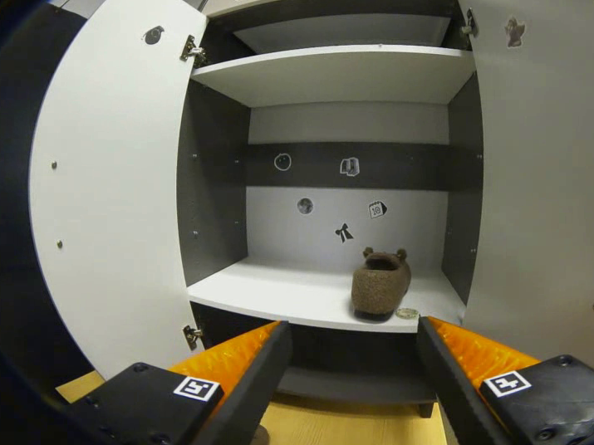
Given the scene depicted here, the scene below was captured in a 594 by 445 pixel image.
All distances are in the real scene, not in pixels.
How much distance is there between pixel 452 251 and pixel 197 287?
1.705ft

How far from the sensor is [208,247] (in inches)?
21.32

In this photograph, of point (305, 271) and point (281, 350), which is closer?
point (281, 350)

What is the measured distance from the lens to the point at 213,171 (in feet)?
1.751

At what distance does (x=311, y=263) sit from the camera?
665 millimetres

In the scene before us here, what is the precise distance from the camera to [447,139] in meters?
0.516

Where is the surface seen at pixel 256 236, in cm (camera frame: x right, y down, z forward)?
(-11.1, 4.3, 71.5)

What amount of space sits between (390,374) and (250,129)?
0.743 metres

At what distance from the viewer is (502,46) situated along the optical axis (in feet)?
0.527

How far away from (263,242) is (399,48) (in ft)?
1.944

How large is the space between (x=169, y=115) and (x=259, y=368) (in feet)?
1.352

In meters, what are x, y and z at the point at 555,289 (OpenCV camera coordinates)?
(0.185, 0.063, 0.121)

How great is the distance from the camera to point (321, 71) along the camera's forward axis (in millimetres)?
391

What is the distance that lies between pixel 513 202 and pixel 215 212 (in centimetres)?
53.4

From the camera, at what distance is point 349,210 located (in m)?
0.624

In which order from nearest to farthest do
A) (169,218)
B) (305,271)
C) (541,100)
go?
(541,100) < (169,218) < (305,271)

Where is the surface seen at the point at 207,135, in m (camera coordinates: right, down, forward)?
(-0.187, -0.191, 0.489)

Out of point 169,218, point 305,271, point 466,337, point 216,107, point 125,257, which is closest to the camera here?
point 466,337

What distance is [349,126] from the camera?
23.14 inches

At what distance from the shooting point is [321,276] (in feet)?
1.878

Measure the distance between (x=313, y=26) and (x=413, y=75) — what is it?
0.256 meters

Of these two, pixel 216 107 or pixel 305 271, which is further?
pixel 305 271

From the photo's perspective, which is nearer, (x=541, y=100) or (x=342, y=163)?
(x=541, y=100)
